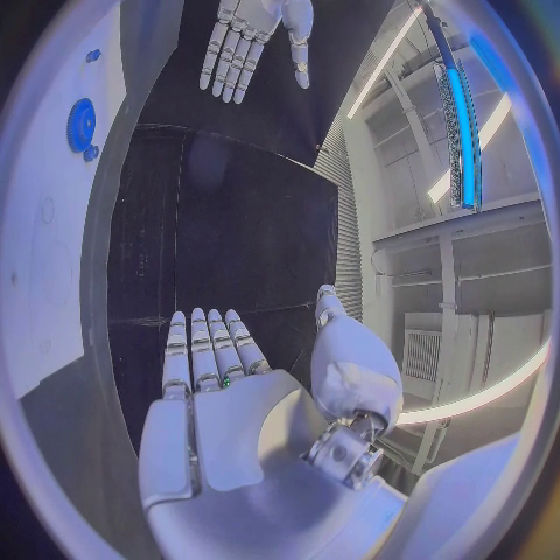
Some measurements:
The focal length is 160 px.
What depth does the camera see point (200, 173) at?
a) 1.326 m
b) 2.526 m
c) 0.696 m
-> c
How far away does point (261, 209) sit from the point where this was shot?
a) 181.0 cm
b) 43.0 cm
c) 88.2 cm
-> c
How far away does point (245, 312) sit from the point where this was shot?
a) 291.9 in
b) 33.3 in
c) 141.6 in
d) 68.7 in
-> b
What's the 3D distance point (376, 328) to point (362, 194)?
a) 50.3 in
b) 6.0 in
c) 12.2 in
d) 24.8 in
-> a
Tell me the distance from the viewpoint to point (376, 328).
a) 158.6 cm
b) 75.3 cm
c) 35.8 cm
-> a
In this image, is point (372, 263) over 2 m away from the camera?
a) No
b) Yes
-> a
